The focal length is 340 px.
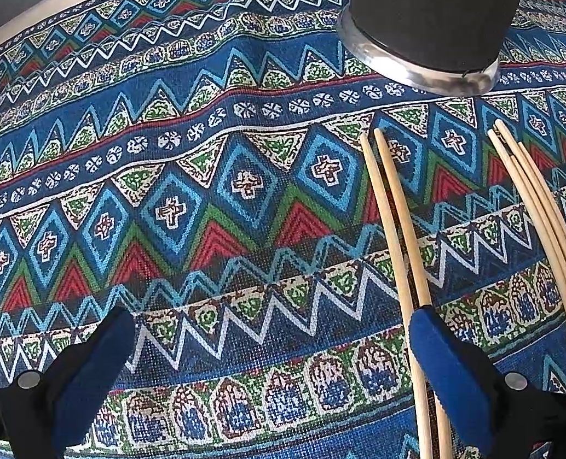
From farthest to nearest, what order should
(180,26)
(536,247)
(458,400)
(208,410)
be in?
1. (180,26)
2. (536,247)
3. (208,410)
4. (458,400)

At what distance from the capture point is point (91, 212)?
149mm

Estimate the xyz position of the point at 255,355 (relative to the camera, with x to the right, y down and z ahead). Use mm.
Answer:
(-10, 48, 121)

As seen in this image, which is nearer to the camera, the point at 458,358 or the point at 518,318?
the point at 458,358

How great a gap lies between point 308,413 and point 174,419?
51mm

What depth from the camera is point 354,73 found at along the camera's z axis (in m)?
0.179

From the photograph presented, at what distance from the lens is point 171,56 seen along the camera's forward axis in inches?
7.59

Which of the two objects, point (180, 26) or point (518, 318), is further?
point (180, 26)

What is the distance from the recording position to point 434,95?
0.563 feet

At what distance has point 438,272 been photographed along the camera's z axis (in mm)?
130

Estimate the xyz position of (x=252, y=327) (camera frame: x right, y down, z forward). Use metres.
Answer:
(-0.012, 0.037, 0.125)

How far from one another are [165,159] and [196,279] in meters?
0.066

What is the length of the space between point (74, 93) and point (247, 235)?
6.64 inches

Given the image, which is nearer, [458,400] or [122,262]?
[458,400]

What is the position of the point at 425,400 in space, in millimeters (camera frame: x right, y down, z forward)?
(55, 66, 109)

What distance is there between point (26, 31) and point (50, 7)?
0.453ft

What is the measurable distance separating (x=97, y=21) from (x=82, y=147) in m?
0.160

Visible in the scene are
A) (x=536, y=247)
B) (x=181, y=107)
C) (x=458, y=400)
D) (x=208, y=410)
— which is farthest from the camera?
(x=181, y=107)

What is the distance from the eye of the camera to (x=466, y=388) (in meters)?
0.072

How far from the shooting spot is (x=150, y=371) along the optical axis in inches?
4.65

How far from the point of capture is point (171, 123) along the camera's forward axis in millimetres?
169

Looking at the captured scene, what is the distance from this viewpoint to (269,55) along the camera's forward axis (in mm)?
186

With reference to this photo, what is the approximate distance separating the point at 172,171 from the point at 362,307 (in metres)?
0.107
